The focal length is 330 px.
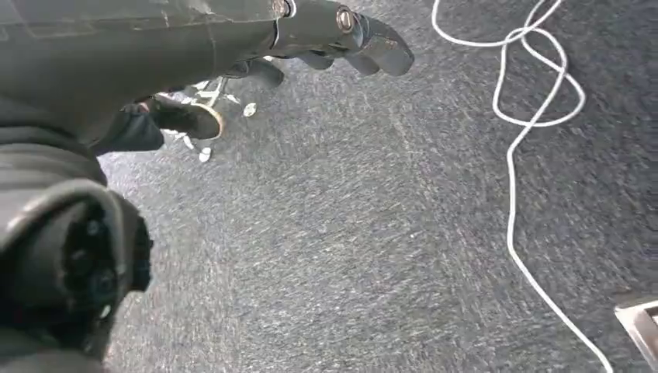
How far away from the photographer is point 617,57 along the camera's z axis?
0.529 m

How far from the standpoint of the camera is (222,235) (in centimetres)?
84.9

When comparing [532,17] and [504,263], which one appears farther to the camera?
[532,17]

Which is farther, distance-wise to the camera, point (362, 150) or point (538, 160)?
point (362, 150)

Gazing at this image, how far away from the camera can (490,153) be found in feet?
1.903

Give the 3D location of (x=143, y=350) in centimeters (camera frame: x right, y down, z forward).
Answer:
(-48.9, 41.5, 84.0)

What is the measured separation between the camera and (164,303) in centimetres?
86.6

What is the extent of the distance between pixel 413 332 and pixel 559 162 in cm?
35.7

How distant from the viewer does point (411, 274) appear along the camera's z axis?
576 millimetres

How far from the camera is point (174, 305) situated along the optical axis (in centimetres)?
84.5

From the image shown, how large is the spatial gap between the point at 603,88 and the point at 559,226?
23.8 centimetres

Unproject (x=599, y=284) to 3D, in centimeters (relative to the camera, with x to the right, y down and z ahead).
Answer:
(35.6, 12.9, 44.1)

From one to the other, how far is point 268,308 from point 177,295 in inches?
12.03

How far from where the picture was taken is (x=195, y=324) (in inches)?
30.85

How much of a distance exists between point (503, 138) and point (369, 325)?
1.319ft

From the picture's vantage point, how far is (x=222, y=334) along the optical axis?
2.413ft

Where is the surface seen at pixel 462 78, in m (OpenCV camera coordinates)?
(0.254, -0.216, 0.659)

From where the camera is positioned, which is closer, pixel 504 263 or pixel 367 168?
pixel 504 263

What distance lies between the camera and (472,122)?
0.618 metres

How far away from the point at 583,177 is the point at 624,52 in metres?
0.223

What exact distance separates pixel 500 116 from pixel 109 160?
4.546 ft
